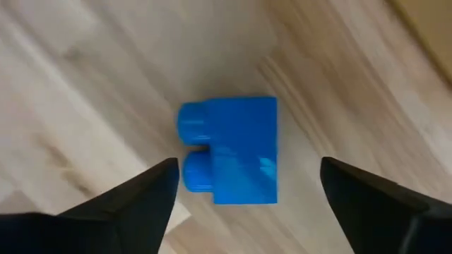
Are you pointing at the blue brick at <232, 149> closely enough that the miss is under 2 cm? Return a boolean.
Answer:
true
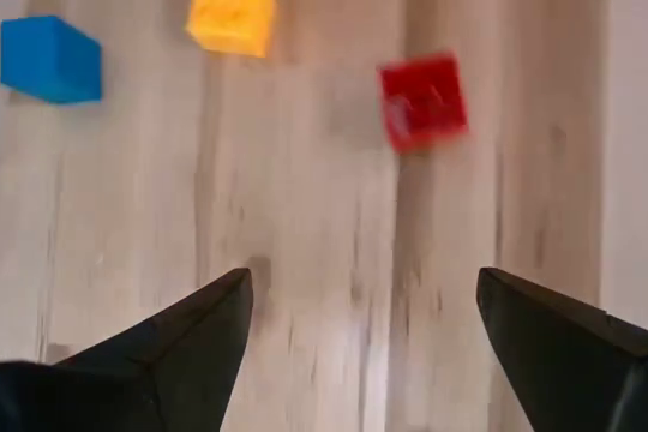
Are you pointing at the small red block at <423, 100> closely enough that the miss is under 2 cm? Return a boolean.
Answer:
false
